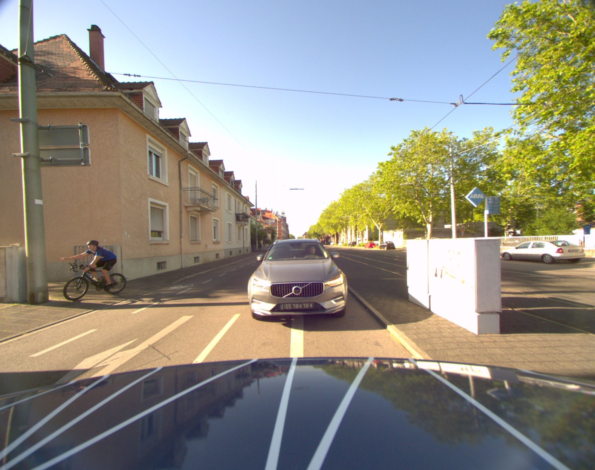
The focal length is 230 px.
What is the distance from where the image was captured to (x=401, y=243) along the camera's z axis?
42.5 m

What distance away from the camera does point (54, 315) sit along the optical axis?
5475 millimetres

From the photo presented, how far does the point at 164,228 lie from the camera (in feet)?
40.8

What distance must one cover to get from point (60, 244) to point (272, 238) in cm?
6152

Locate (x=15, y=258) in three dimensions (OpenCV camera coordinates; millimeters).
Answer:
(-7250, 604, 5688)

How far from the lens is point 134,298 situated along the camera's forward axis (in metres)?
7.27

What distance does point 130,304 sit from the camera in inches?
264

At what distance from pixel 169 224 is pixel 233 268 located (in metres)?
4.84

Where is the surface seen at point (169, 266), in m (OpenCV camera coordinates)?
(-7.20, 1.80, 12.55)

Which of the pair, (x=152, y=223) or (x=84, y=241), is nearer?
(x=84, y=241)

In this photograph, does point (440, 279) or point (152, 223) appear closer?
point (440, 279)

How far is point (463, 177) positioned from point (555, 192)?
26.0 m

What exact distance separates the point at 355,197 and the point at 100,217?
136 feet

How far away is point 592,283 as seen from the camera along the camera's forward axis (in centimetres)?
722

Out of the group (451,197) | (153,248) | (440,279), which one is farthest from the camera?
(451,197)

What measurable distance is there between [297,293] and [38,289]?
7.11m

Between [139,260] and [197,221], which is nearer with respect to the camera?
[139,260]

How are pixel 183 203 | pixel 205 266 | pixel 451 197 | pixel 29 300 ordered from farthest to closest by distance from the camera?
pixel 451 197 > pixel 205 266 > pixel 183 203 > pixel 29 300

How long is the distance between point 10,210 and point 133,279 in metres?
5.45

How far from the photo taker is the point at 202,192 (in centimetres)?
1740

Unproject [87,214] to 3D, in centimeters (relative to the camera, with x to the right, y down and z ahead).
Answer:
(-859, -81, 919)

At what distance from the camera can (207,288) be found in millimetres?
8725

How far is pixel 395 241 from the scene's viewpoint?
4754 cm
